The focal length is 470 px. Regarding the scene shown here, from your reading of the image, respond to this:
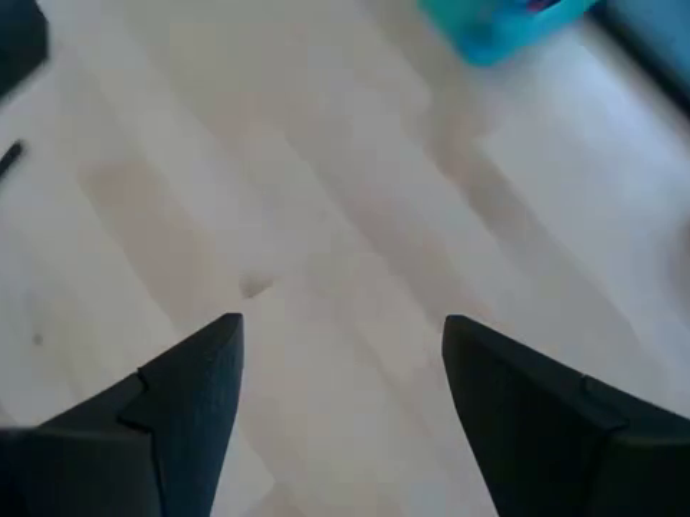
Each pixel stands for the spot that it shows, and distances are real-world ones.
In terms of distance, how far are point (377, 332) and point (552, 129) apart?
0.26m

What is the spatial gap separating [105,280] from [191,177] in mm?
89

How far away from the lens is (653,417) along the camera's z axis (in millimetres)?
67

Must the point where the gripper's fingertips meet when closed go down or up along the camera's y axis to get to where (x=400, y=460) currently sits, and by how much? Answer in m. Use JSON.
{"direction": "down", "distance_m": 0.104}

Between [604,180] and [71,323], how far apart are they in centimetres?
43.6

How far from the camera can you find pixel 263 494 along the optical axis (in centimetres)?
25.5

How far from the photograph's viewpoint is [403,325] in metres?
0.32

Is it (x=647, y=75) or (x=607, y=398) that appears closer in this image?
(x=607, y=398)

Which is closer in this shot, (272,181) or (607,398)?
(607,398)

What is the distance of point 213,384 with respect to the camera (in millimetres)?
78

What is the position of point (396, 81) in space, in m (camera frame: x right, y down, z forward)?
(0.042, -0.150, 0.398)

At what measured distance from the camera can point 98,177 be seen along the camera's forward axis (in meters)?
0.29

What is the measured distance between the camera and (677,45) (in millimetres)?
549

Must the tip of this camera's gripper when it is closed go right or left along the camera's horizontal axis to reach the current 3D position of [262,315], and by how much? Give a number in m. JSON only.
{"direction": "left", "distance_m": 0.053}

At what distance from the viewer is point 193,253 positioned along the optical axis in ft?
0.95

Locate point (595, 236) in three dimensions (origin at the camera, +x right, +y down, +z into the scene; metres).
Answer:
(0.206, -0.019, 0.403)

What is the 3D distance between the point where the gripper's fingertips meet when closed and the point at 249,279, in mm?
197

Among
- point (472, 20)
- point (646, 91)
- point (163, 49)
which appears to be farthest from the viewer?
point (646, 91)

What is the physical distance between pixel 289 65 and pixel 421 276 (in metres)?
0.20

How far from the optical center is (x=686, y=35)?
0.57 meters

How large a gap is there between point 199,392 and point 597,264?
1.283 feet

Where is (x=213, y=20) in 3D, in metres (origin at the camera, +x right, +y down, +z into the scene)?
(-0.105, -0.190, 0.362)

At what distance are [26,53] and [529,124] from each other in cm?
40.3

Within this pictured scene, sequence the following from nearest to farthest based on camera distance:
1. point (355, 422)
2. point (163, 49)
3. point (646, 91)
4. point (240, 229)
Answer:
point (355, 422) → point (240, 229) → point (163, 49) → point (646, 91)

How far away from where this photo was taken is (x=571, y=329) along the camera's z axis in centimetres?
36.1

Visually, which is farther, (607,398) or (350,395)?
(350,395)

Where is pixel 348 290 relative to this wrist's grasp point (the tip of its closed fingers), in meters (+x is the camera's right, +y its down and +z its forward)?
(0.001, 0.004, 0.206)
